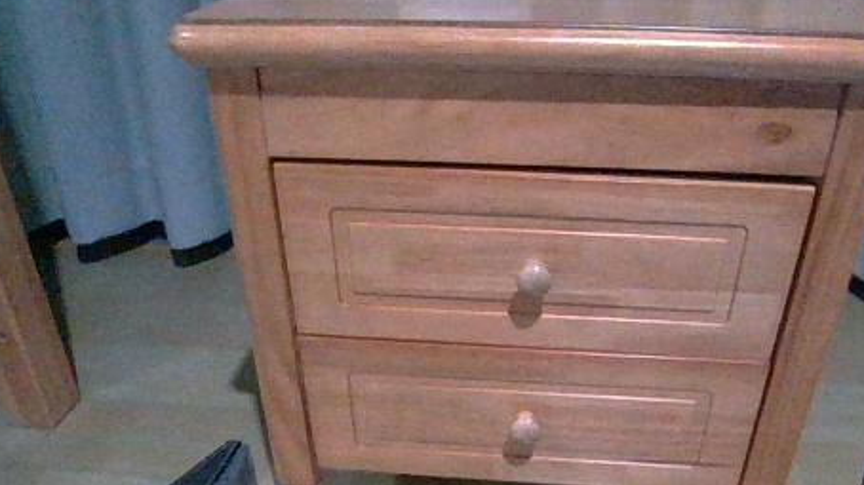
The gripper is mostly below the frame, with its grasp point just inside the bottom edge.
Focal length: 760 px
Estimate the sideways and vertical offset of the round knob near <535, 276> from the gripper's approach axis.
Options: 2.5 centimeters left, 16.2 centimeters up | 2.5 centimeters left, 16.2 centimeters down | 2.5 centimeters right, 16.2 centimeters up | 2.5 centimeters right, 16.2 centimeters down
2.5 centimeters right, 16.2 centimeters down
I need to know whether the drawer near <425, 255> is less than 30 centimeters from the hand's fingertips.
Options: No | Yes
No
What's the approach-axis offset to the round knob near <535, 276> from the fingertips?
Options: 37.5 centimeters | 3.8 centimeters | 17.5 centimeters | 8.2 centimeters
37.5 centimeters
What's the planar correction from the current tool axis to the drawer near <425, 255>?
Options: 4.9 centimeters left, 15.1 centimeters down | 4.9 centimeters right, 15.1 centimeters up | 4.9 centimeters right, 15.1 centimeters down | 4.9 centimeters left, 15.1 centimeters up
4.9 centimeters left, 15.1 centimeters down
